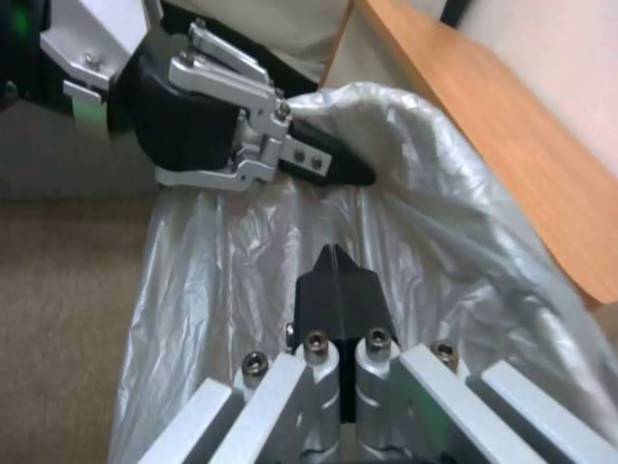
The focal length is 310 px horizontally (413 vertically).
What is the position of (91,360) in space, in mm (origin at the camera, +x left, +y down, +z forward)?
(321, 141, 460)

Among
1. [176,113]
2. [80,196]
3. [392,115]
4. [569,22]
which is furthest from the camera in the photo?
[80,196]

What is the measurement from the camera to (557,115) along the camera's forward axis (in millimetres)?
492

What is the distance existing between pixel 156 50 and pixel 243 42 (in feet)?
1.282

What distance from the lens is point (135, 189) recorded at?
22.96 inches

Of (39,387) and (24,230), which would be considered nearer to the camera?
(39,387)

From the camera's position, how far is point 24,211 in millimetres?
534

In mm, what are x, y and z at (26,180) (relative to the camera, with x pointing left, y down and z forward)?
(465, -66, 512)

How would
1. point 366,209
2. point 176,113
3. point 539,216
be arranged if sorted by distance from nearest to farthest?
1. point 176,113
2. point 366,209
3. point 539,216

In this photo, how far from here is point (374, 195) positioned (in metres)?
0.178

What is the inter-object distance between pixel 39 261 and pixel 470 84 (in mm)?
654

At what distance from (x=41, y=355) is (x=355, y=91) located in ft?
1.716

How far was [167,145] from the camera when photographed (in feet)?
0.423

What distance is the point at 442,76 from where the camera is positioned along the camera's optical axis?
0.316m

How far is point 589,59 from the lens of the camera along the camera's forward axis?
0.460 m

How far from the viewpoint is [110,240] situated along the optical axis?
0.564 meters

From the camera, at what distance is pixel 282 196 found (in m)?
0.174

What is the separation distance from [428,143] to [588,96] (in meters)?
0.492

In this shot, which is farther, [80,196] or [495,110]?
[80,196]

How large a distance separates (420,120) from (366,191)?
43mm

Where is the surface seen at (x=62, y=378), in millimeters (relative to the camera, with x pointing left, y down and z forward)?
(346, 152, 434)

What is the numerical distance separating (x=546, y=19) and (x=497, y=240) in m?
0.560

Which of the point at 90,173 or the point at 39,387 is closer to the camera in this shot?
the point at 39,387
